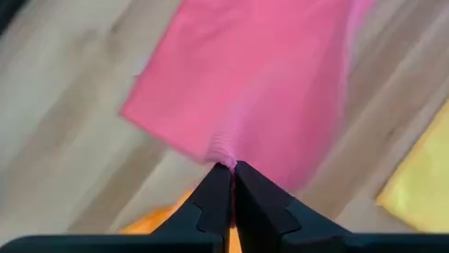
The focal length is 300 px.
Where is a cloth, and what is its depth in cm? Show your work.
Position in the image: (237, 97)
Endpoints: (178, 11), (345, 76)
Apparent span = √((345 - 178)² + (76 - 11)²) = 179 px
Physical span ≈ 18.5 cm
Depth = focal length × physical span / apparent span = 300 × 18.5 / 179 = 31.0 cm
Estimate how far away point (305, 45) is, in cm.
30.2
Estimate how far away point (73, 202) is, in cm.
31.4
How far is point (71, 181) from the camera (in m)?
0.32
